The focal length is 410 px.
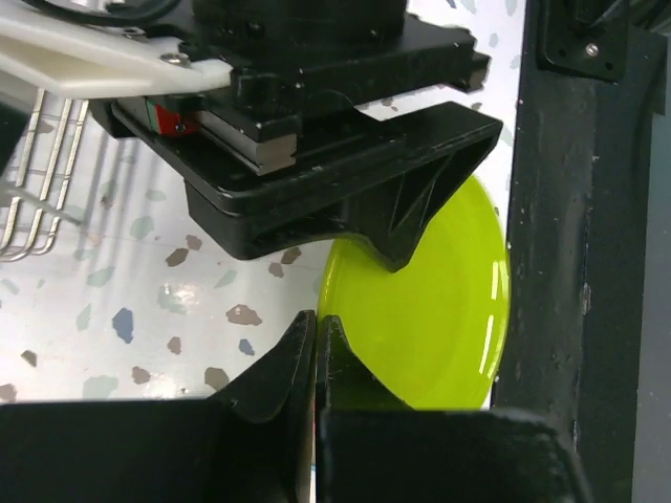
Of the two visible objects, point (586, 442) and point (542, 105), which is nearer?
point (586, 442)

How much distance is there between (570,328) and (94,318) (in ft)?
1.000

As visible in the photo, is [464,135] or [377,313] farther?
[377,313]

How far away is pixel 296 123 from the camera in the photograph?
7.6 cm

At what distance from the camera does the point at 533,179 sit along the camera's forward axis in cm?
29.1

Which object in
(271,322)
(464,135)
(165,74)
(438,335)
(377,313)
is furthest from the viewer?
(271,322)

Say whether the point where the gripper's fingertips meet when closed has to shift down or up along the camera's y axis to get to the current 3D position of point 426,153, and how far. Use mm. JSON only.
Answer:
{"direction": "up", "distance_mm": 52}

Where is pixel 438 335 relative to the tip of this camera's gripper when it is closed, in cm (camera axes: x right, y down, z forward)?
(5.4, 1.4, 4.4)

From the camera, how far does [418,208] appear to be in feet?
0.512

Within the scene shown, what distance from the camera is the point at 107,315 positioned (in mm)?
230

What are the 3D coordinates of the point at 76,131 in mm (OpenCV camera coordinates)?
(-154, -71, 234)

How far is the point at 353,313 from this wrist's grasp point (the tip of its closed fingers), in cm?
2.2

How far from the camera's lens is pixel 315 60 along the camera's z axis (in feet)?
0.266

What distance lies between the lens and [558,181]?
0.293 metres

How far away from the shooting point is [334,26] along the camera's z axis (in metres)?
0.090

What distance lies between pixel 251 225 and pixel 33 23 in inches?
2.13

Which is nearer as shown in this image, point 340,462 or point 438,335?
point 340,462

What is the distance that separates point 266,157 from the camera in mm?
76

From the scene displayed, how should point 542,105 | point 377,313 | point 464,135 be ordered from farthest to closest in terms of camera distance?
1. point 542,105
2. point 377,313
3. point 464,135

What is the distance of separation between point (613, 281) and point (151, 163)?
0.323m

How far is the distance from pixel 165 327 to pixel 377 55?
0.202m

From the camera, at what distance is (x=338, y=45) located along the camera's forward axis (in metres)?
0.090

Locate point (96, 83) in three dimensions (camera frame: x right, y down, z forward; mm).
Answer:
(-47, -33, 78)

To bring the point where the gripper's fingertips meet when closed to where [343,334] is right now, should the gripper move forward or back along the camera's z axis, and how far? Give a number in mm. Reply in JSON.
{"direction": "back", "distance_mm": 29}

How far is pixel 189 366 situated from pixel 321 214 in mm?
175

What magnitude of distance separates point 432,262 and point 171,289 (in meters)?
0.151

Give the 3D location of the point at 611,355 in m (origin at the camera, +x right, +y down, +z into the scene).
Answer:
(0.191, 0.072, 0.287)
